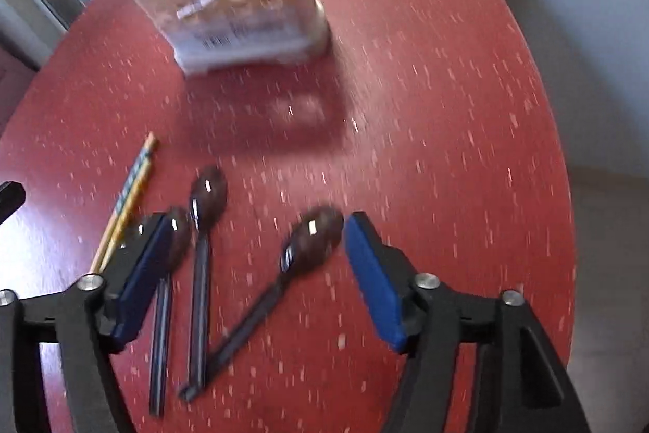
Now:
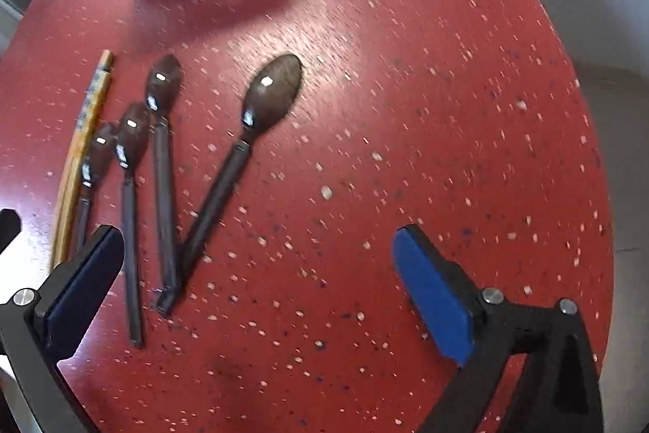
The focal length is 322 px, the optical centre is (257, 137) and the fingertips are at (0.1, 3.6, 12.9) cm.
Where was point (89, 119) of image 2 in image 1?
[128, 205]
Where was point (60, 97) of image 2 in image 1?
[96, 161]
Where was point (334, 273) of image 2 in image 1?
[336, 403]
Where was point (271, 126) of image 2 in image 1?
[305, 273]
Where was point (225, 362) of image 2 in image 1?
out of view
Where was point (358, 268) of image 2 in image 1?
[355, 402]
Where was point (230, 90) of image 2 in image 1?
[273, 227]
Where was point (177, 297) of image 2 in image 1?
[198, 393]
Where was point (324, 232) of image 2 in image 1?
[333, 373]
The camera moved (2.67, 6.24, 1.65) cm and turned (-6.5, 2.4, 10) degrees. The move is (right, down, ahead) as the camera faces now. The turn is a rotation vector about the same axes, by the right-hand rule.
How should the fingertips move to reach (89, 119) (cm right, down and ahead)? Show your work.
In image 1: (128, 205)
Lens distortion: too large to triangulate
Estimated depth ≈ 23.6 cm
Right of the camera ≈ -13.7 cm
Down from the camera ≈ -1.5 cm
Offset = (right, down, depth) - fingertips = (-13.7, -1.5, 23.6) - (0.1, 3.6, 12.9) = (-13.8, -5.1, 10.7) cm
Between the fingers? no
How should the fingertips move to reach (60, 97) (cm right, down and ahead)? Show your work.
In image 1: (96, 161)
Lens distortion: too large to triangulate
Estimated depth ≈ 28.6 cm
Right of the camera ≈ -20.4 cm
Down from the camera ≈ -4.1 cm
Offset = (right, down, depth) - fingertips = (-20.4, -4.1, 28.6) - (0.1, 3.6, 12.9) = (-20.5, -7.7, 15.7) cm
Between the fingers? no
